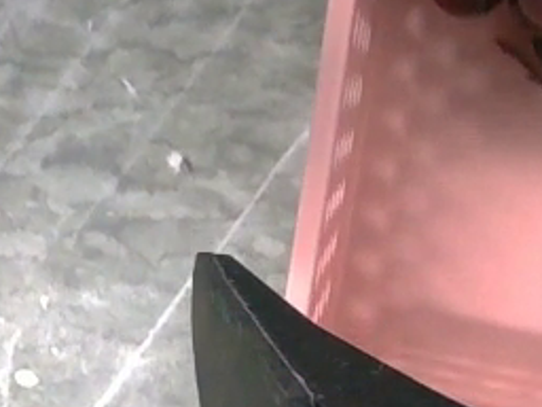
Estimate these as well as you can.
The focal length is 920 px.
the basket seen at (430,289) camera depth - 0.298 metres
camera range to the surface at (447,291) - 0.298 metres
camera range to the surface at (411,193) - 0.295 metres
